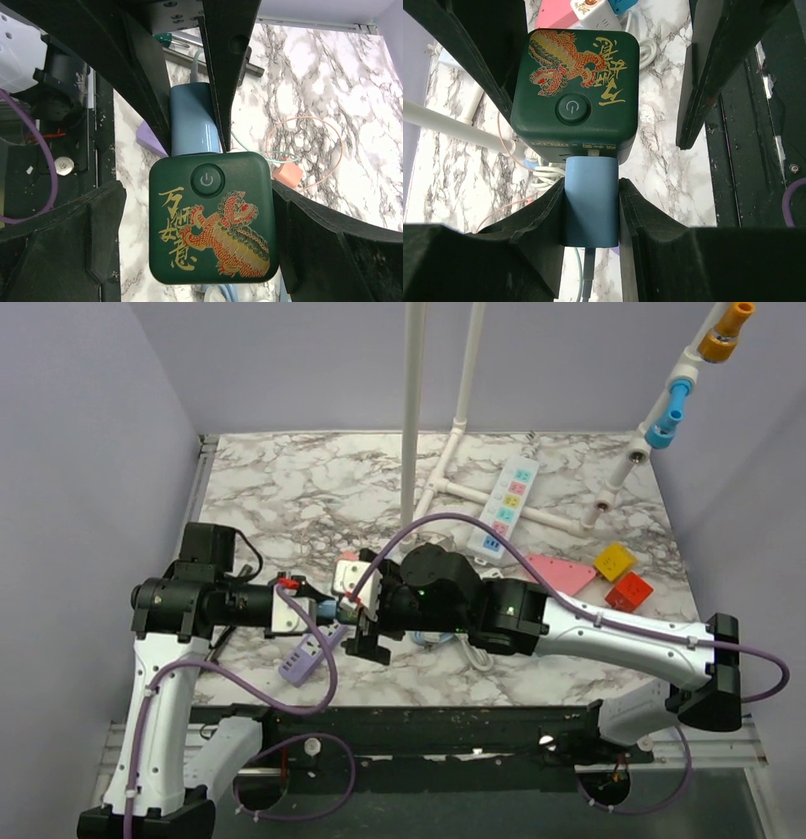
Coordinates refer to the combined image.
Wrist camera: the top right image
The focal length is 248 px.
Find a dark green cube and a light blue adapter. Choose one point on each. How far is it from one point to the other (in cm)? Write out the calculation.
Dark green cube: at (573, 82), depth ≈ 10.8 cm
Light blue adapter: at (590, 201), depth ≈ 11.2 cm
Gap across the image ≈ 5.4 cm
Depth gap = 11.2 - 10.8 = 0.4 cm
Straight-line distance = sqrt(gap across the image^2 + depth gap^2) = sqrt(5.4^2 + 0.4^2) = 5.4 cm
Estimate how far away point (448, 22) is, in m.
0.09
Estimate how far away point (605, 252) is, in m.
0.41
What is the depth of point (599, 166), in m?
0.12
